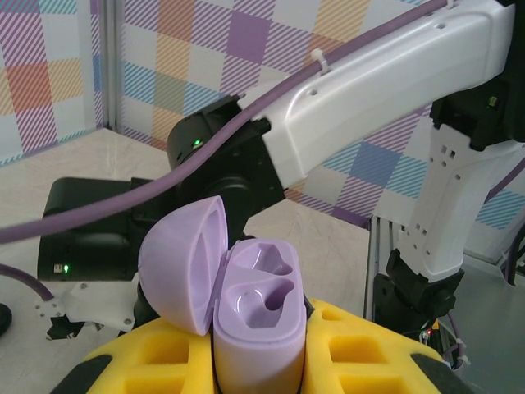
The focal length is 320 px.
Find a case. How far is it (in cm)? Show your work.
Pixel: (246, 328)
Opposite edges: (169, 213), (301, 372)
Size in pixels = √((301 − 169)² + (372 − 213)²) = 207 px
Physical size ≈ 4.5 cm
Distance from the camera = focal length × physical size ÷ size in pixels = 320 × 4.5 ÷ 207 = 7.0 cm
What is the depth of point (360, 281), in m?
0.573
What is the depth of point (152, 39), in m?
0.763
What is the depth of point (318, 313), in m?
0.076
